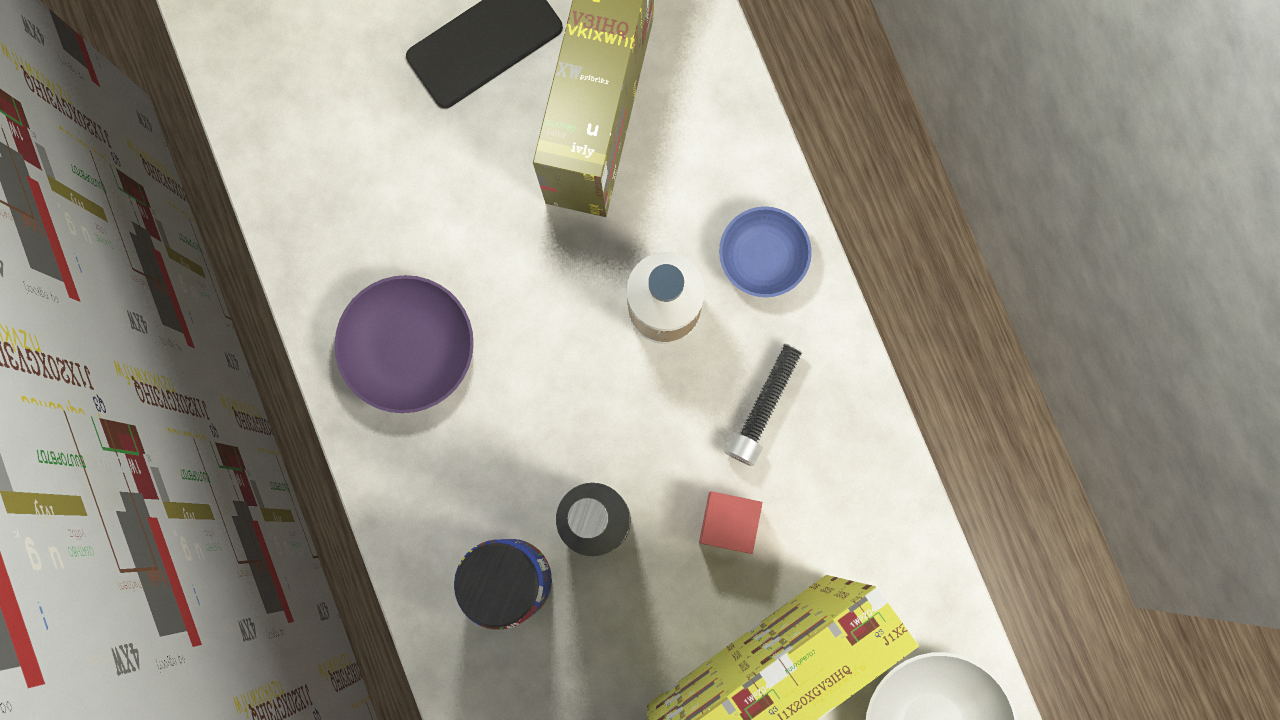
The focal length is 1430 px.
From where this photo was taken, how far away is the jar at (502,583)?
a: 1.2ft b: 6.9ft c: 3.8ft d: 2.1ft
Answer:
c
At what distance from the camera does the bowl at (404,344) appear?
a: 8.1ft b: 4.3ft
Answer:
b
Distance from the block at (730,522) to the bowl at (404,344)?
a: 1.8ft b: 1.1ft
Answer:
b
